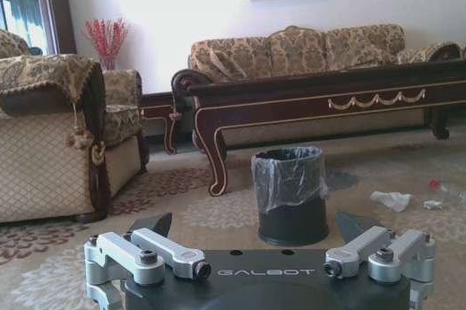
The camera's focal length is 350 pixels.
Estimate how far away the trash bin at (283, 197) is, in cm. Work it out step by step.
Actual size ≈ 20.8 cm
Opposite edges: (257, 200), (326, 193)
Apparent size = √((326 − 257)² + (200 − 193)²) = 69 px
Depth = focal length × actual size / apparent size = 350 × 20.8 / 69 = 105.5 cm
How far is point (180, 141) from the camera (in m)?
3.536
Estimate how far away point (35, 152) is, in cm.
134.7
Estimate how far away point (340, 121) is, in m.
2.675
